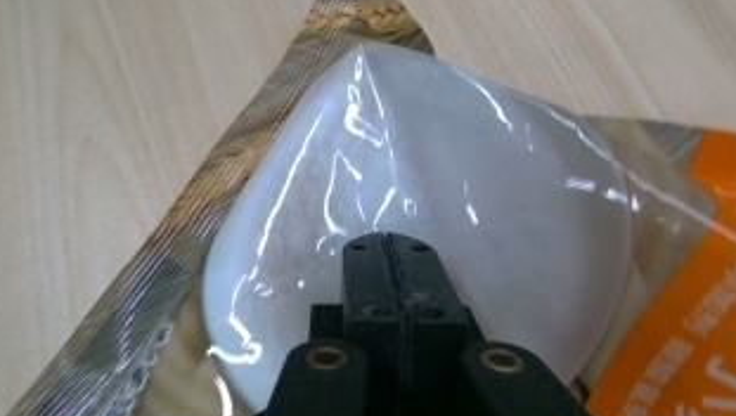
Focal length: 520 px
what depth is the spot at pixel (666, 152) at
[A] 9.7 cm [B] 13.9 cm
[B]
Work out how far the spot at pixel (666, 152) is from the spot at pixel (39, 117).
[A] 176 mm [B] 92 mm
[A]
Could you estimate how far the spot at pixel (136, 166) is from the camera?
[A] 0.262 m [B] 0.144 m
[B]
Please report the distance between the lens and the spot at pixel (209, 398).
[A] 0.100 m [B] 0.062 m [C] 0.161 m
[A]
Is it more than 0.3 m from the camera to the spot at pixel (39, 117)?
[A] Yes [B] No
[B]
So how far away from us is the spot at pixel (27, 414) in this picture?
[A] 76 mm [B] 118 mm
[B]
